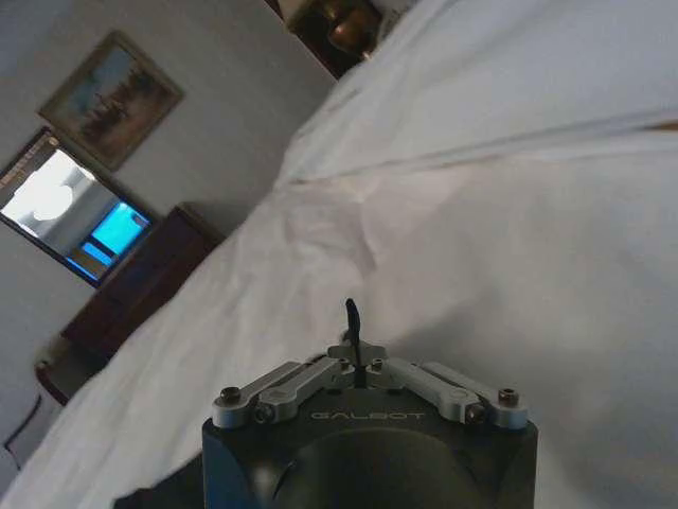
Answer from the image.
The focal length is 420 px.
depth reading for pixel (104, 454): 59.6 cm
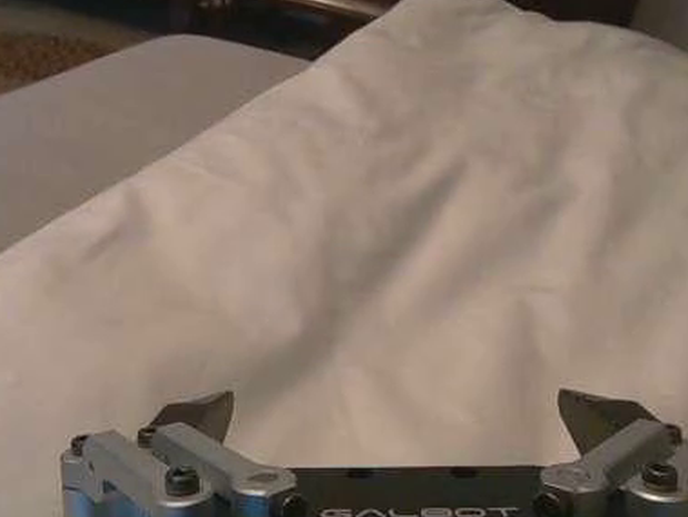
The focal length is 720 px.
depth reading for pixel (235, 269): 33.3 cm
